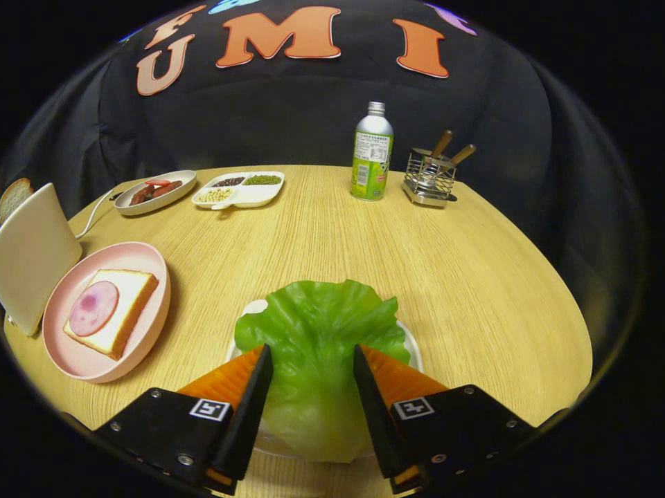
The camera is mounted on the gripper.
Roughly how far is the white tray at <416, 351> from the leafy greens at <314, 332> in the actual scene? 8.2 cm
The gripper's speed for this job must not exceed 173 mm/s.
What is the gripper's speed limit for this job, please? 173 mm/s
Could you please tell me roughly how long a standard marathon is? A standard marathon is about 42.2 kilometres long.
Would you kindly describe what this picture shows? A gripper reaches over a wooden table towards a leafy green vegetable, with a pink plate of bread, some dishes of food, a bottle and a metal rack around it, in front of a dark cloth with colourful letters.
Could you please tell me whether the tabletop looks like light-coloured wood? Yes, it does.
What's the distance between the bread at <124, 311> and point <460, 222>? 50.0 cm
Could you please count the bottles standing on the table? There is one bottle on the table.
